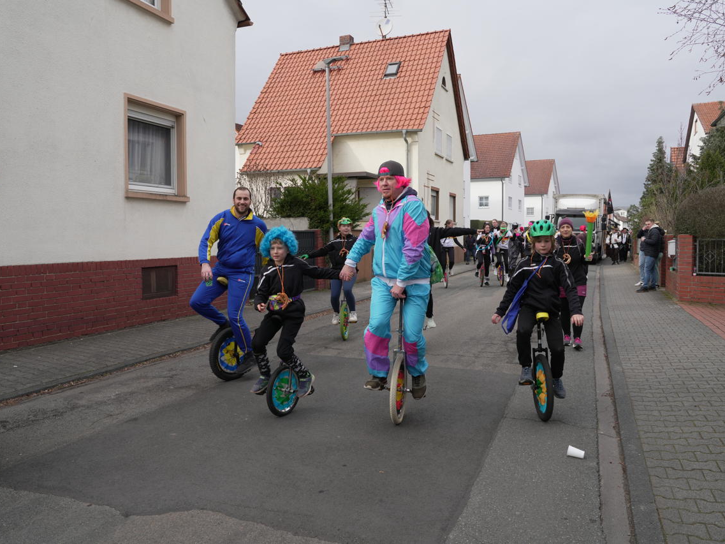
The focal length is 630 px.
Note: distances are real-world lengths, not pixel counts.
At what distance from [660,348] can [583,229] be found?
2.34 m

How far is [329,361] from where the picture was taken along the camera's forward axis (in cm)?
763

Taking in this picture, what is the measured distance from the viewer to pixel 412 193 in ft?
17.0

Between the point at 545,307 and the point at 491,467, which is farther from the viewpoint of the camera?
the point at 545,307

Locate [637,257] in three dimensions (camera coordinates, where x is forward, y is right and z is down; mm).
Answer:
(26578, 11735, -628)

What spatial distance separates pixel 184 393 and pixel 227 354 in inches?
26.3

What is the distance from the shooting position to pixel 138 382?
22.0ft

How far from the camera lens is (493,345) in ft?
28.9

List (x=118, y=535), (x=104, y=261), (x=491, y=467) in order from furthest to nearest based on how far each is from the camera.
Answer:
1. (x=104, y=261)
2. (x=491, y=467)
3. (x=118, y=535)

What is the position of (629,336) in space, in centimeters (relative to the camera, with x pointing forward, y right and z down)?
(927, 398, 96)

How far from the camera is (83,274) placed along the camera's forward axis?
907 centimetres

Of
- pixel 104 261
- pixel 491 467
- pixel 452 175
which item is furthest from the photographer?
pixel 452 175

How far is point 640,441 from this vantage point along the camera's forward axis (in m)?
4.61

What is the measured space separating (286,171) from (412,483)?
20.5 meters

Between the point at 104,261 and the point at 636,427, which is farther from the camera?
the point at 104,261

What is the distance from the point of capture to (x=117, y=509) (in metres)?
3.58

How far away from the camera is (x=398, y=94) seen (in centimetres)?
2509

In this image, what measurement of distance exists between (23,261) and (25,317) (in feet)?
2.38

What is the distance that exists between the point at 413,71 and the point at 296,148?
587 cm

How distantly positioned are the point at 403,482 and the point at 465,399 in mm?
2102

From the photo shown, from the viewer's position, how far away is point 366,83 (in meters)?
26.1

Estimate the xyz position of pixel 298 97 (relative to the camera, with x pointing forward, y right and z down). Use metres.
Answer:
(27.08, -2.78, -7.56)

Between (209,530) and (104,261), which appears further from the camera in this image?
(104,261)
